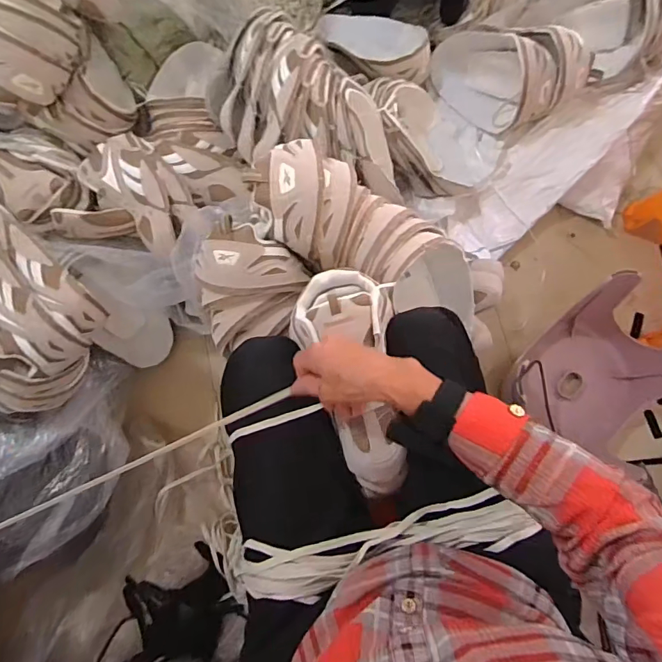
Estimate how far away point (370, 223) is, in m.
0.58
